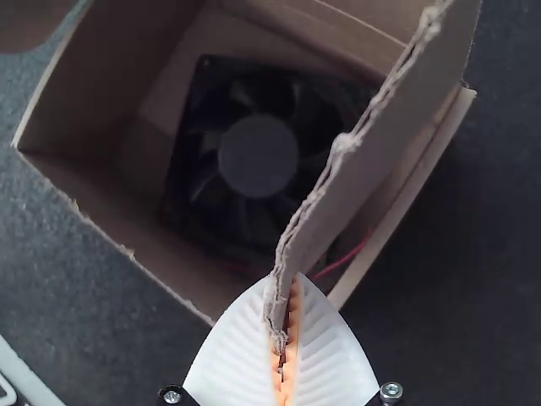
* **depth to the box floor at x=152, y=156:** 27.4 centimeters
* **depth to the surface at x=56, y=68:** 19.2 centimeters
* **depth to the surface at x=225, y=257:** 24.1 centimeters
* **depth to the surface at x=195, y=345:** 26.9 centimeters
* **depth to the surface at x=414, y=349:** 23.5 centimeters
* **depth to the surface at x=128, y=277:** 28.1 centimeters
